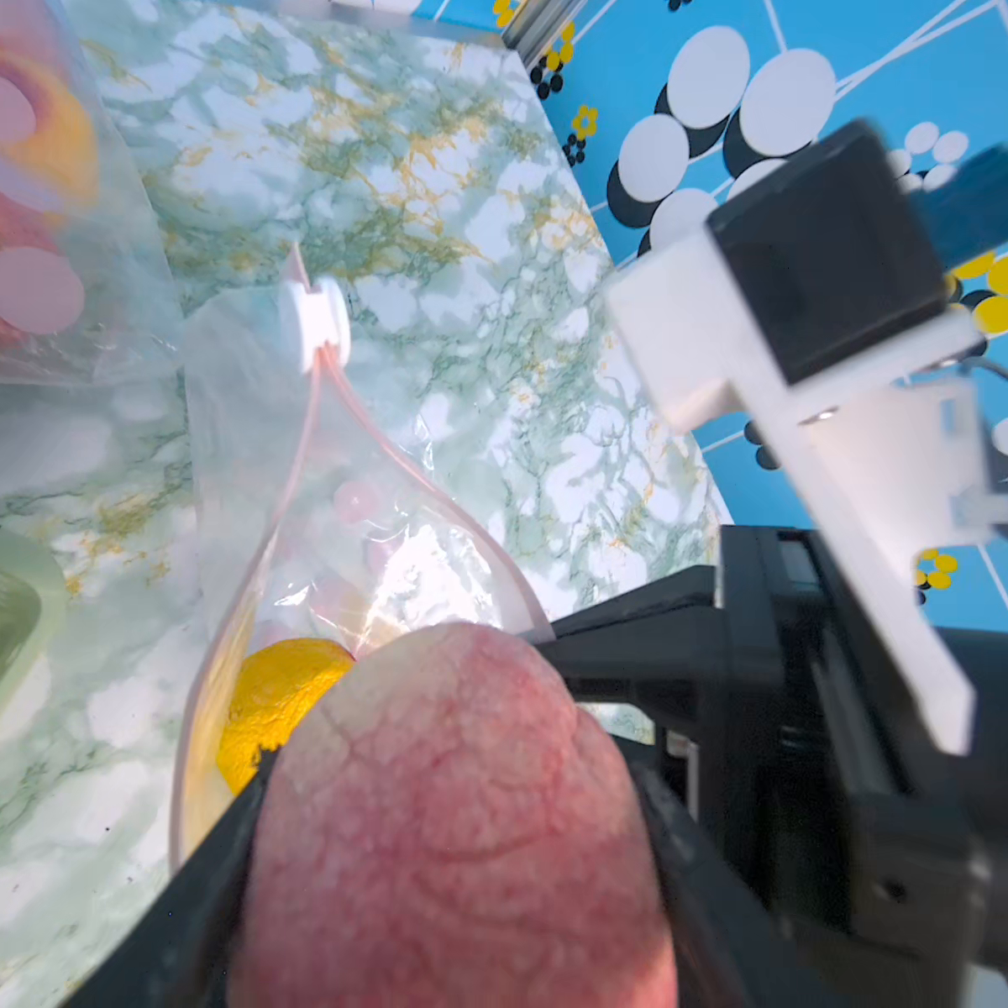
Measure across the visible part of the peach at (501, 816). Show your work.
Real size ≈ 5.4 cm
Edge pixels: (260, 816), (642, 816)
Apparent size = 642 − 260 = 382 px
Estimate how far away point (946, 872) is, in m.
0.077
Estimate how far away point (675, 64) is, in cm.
57.2
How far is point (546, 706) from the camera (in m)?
0.082
